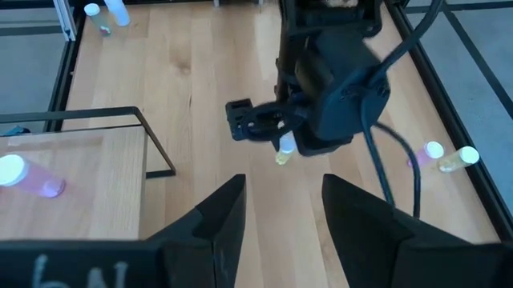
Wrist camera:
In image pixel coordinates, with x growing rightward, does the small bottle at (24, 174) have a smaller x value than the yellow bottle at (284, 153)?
yes
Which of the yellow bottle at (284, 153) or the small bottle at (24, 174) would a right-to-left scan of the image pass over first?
the yellow bottle
